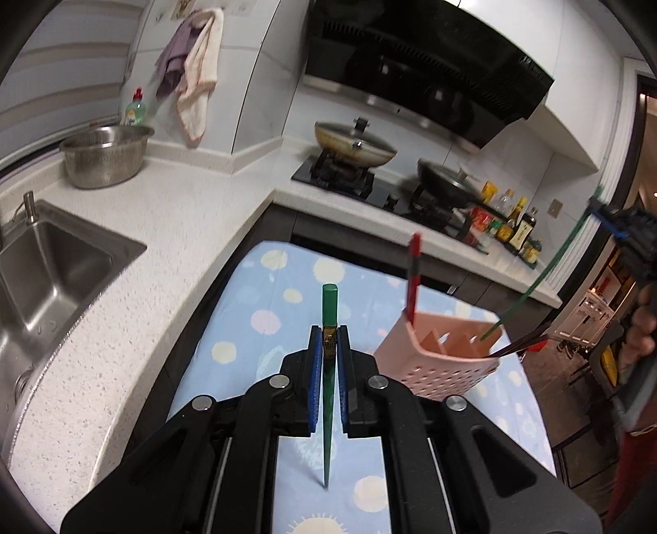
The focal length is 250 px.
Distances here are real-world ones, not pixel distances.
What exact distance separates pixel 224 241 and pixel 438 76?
0.977 meters

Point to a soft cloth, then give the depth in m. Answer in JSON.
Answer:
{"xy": [263, 312], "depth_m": 0.373}

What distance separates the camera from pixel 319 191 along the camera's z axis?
28.52 inches

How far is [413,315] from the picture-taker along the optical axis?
242 mm

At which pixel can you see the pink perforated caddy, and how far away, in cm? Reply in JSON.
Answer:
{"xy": [435, 362], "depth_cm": 22.3}

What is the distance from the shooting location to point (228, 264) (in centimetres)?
42.4

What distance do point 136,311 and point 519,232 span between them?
139.1 cm

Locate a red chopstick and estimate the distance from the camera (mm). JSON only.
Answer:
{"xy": [414, 275], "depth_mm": 224}

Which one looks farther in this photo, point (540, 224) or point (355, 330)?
point (540, 224)

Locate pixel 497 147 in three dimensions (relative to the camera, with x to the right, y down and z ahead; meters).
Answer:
(0.891, -0.628, 1.008)

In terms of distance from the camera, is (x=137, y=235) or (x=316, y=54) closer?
(x=137, y=235)

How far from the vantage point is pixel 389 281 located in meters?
0.522

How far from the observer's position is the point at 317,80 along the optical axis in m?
0.884

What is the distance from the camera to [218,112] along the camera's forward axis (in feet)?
1.737

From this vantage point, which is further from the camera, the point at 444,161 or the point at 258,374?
the point at 444,161

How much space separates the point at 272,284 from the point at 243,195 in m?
0.246

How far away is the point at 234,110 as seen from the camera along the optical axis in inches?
20.83

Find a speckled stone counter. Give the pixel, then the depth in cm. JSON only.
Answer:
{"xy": [172, 262], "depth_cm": 30.8}

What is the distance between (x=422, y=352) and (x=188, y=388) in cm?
26.2

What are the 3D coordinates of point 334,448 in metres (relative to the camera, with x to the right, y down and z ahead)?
(0.007, 0.213, 0.239)

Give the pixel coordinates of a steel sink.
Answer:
[49, 271]

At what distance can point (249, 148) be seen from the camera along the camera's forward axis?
70.9 cm

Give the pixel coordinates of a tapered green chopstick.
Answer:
(329,312)
